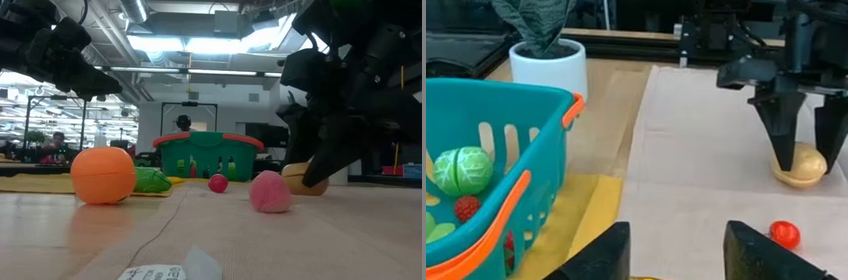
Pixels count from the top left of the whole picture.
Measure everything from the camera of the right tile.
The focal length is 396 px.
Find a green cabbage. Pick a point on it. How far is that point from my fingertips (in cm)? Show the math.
Where the fingertips would meet: at (674, 238), depth ≈ 11.0 cm
Green cabbage: at (464, 171), depth ≈ 35.0 cm
Forward = object depth - fingertip depth = 35.0 - 11.0 = 24.0 cm
Right of the fingertips ≈ -16.4 cm
Down from the fingertips ≈ -1.8 cm
Distance = sqrt(forward^2 + right^2 + down^2) = sqrt(24.0^2 + (-16.4)^2 + (-1.8)^2) = 29.1 cm
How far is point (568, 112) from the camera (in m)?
0.310
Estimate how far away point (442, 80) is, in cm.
36.6
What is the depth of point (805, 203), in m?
0.374
